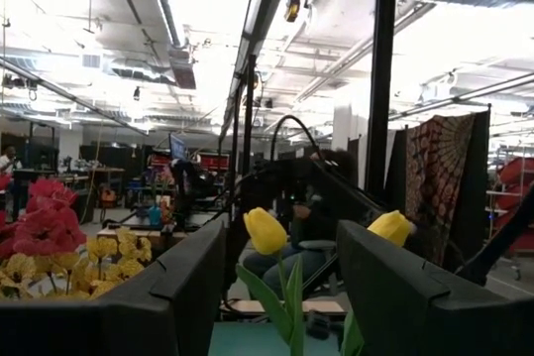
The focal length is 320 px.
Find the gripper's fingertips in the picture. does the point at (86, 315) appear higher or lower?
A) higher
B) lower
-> B)
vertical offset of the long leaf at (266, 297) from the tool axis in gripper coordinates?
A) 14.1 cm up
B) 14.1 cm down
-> B)
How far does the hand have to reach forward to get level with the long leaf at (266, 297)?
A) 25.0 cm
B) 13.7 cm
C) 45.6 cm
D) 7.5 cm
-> B)
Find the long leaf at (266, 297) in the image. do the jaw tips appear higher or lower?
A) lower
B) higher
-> B)
